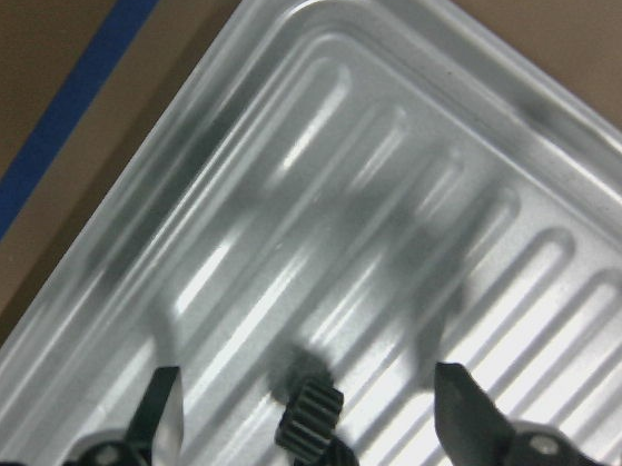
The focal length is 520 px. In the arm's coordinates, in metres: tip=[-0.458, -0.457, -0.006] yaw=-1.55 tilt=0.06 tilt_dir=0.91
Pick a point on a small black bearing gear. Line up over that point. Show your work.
Small black bearing gear: pixel (311, 422)
Spot straight below the gripper: (306, 385)
Error right in the picture ≈ 0.001 m
Error up in the picture ≈ -0.003 m
Picture right, in the arm's axes = (cos(yaw), sin(yaw)) = (cos(-1.55), sin(-1.55)) = (0.021, -1.000)
Picture up, in the arm's axes = (-sin(yaw), cos(yaw)) = (1.000, 0.021)
Move = error right * picture right + error up * picture up = 0.001 * (0.021, -1.000) + (-0.003) * (1.000, 0.021) = (-0.003, -0.001) m
Goal = tip + move = (-0.458, -0.457) + (-0.003, -0.001) = (-0.461, -0.458) m
Length of the move = sqrt((-0.003)^2 + (-0.001)^2) = 0.003 m
Lined up to begin with (within 0.02 m)? 0.003 < 0.02, so yes
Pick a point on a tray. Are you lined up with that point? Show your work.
Tray: pixel (243, 98)
Spot straight below the gripper: (306, 385)
Error right in the picture ≈ -0.016 m
Error up in the picture ≈ 0.087 m
Picture right, in the arm's axes = (cos(yaw), sin(yaw)) = (cos(-1.55), sin(-1.55)) = (0.021, -1.000)
Picture up, in the arm's axes = (-sin(yaw), cos(yaw)) = (1.000, 0.021)
Move = error right * picture right + error up * picture up = -0.016 * (0.021, -1.000) + 0.087 * (1.000, 0.021) = (0.087, 0.018) m
Goal = tip + move = (-0.458, -0.457) + (0.087, 0.018) = (-0.371, -0.439) m
Length of the move = sqrt(0.087^2 + 0.018^2) = 0.089 m
Lined up (within 0.02 m)? 0.089 >= 0.02, so no
